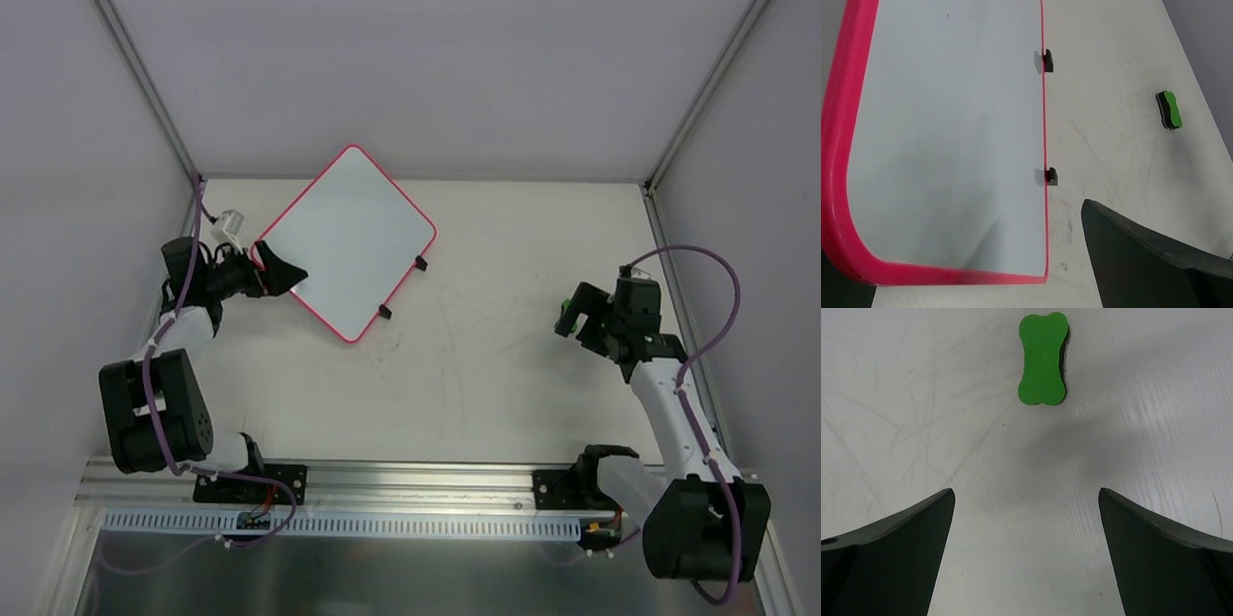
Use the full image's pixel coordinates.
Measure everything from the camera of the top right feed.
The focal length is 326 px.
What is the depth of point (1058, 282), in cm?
35.5
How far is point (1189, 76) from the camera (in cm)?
73.3
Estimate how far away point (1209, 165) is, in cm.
67.2
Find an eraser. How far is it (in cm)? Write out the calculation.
Pixel: (1171, 110)
Edges: (1163, 91), (1174, 128)
Span in pixels = √((1174 - 1163)² + (128 - 91)²) = 39 px
Real span ≈ 7.2 cm
Depth = focal length × real span / span in pixels = 326 × 7.2 / 39 = 60.2 cm
